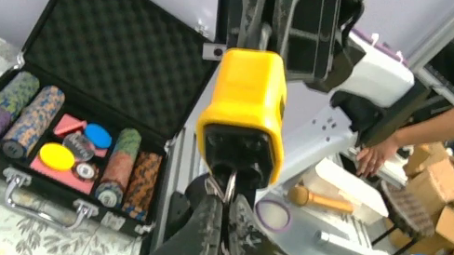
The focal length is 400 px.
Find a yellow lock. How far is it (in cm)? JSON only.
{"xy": [240, 122], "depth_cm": 12.7}
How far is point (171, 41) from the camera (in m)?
0.725
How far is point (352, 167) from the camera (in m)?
1.411
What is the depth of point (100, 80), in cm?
71.1
